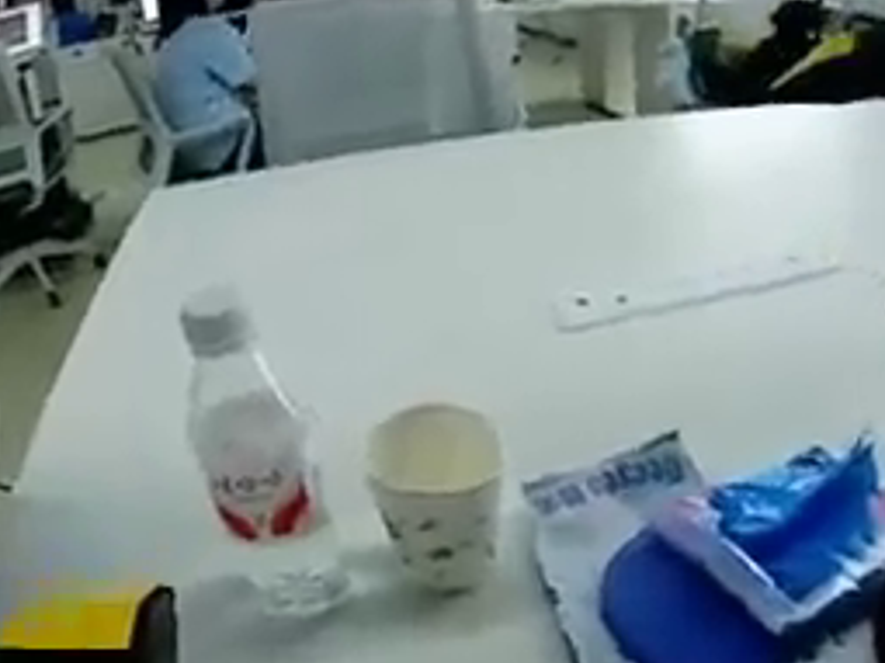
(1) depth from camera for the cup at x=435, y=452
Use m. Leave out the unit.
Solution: 0.370
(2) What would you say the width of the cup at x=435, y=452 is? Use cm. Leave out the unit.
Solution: 5.7
